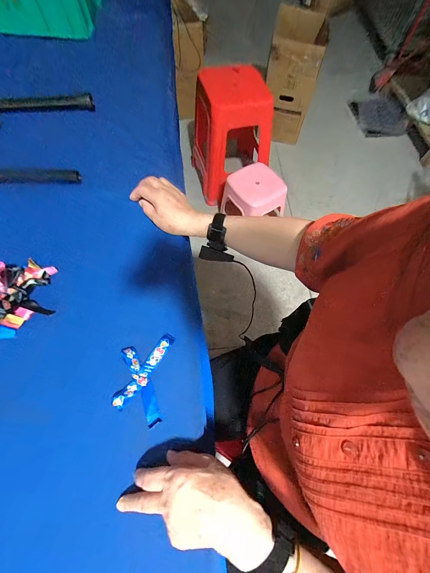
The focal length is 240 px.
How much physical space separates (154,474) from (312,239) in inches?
15.33

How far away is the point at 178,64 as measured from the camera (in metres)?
1.35

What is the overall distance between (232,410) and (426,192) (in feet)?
7.05

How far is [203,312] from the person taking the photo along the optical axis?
1.17 meters

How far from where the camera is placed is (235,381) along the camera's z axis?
1.774 feet

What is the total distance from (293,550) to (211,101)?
143.3 cm

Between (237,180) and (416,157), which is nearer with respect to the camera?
(237,180)

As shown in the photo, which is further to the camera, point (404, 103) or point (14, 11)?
point (404, 103)

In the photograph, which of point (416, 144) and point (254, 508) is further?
point (416, 144)

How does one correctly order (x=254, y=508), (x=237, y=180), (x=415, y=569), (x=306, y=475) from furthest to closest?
(x=237, y=180) > (x=254, y=508) > (x=306, y=475) > (x=415, y=569)

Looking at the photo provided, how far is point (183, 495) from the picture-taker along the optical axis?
0.871ft

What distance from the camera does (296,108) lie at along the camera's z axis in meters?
1.57

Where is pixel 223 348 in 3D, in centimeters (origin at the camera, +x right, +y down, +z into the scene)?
(5.1, 28.8, 110.4)

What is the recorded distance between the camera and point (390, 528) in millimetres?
160

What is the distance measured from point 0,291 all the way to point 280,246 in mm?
477

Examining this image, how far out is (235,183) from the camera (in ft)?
3.87

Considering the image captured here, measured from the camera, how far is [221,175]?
133.4 cm

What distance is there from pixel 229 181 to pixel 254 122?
0.32m

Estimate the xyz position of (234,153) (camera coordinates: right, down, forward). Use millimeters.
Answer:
(148, -862, 1614)

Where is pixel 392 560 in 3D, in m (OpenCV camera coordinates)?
(0.132, 0.202, 0.155)

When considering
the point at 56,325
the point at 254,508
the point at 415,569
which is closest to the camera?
the point at 415,569

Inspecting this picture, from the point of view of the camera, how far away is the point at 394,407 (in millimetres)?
181

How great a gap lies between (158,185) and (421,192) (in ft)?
6.78
